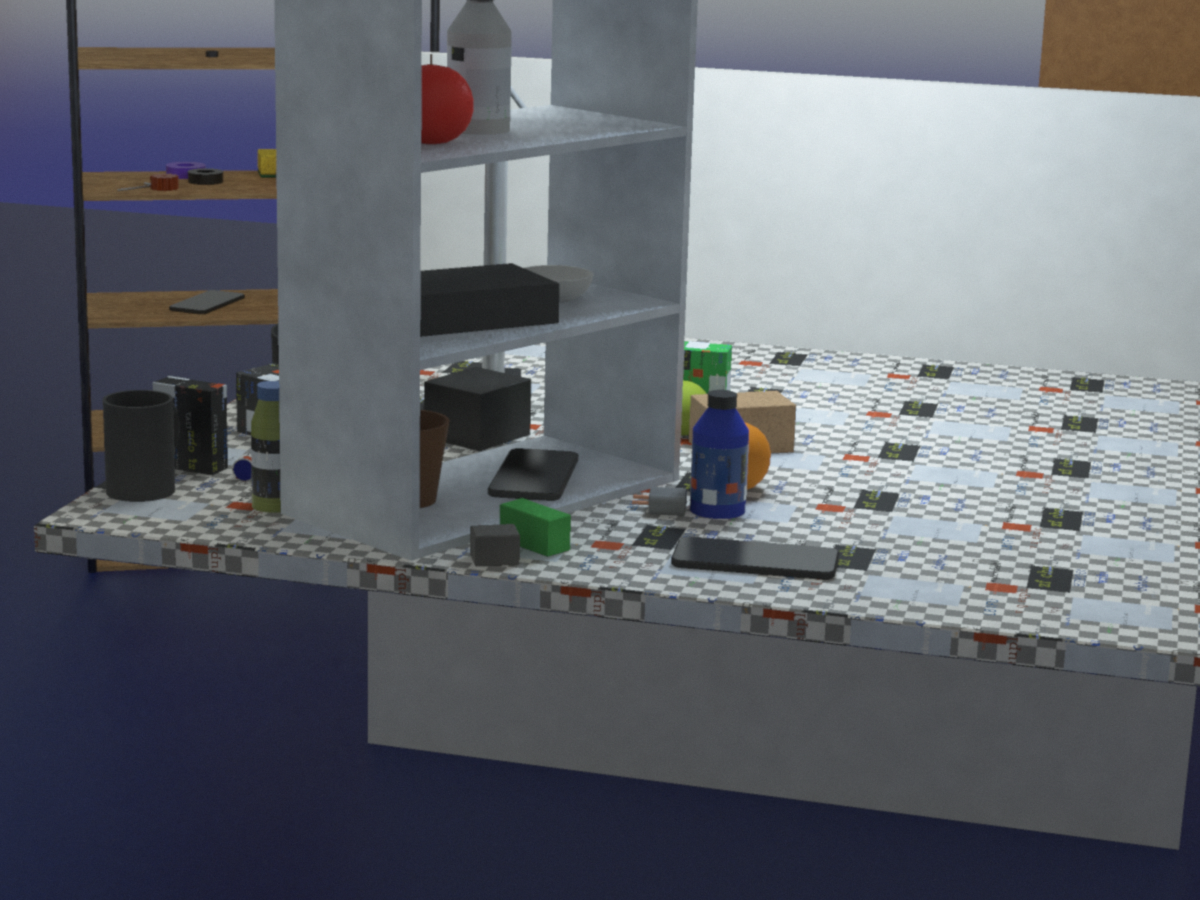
What is the distance between the camera and the block at (x=494, y=545)? Reply in plain English.

Estimated at 2.15 metres.

the phone at (x=755, y=558) or pixel (x=6, y=787) nearer to camera
Reply in plain English.

The phone at (x=755, y=558) is in front.

Find the depth of the box at (x=199, y=424). Reply in plain English.

I'd say 2.39 metres.

